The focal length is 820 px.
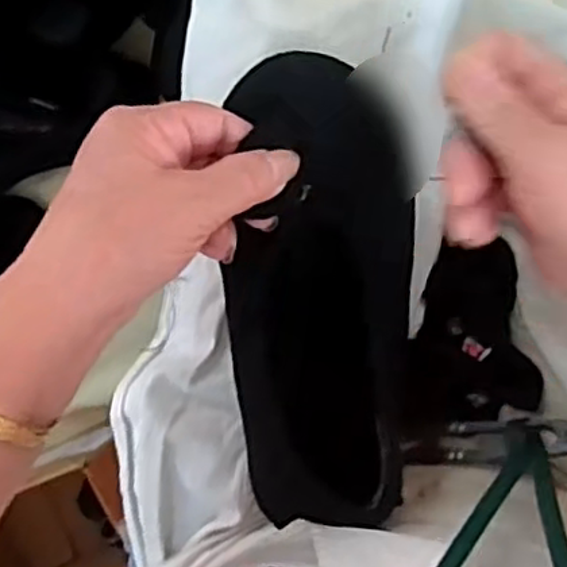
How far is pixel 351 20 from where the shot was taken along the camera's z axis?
390 mm

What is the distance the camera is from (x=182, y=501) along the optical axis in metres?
0.465

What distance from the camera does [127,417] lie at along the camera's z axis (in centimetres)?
46.2

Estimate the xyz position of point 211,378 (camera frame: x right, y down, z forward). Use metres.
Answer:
(-0.036, 0.048, 0.442)

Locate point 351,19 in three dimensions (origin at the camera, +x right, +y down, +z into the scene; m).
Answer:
(0.034, -0.130, 0.390)

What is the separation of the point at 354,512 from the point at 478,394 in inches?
4.38

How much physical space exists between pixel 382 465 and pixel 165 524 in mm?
150

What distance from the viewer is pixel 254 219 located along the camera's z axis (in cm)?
37.7

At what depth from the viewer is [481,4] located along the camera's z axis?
435 millimetres

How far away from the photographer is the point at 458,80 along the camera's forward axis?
323mm

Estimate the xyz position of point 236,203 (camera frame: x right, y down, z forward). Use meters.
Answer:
(-0.018, -0.034, 0.344)

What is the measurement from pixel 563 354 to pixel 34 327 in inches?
10.06

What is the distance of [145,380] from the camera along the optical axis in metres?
0.458

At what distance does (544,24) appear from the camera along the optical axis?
408 mm

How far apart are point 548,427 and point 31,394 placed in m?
0.244

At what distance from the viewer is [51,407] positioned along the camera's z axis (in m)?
0.346
